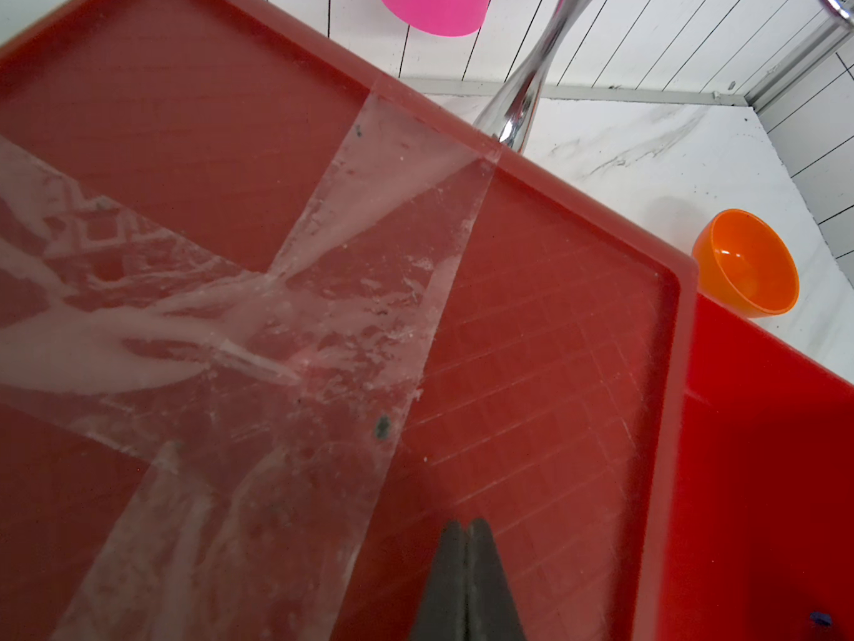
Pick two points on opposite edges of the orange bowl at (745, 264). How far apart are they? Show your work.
True span: about 11.7 cm
Edge pixels: (699, 234), (797, 299)
Span in the image = sqrt((797 - 699)^2 + (299 - 234)^2) = 118 px
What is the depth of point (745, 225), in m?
0.457
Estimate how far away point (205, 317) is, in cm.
9.6
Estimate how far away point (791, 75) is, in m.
0.653
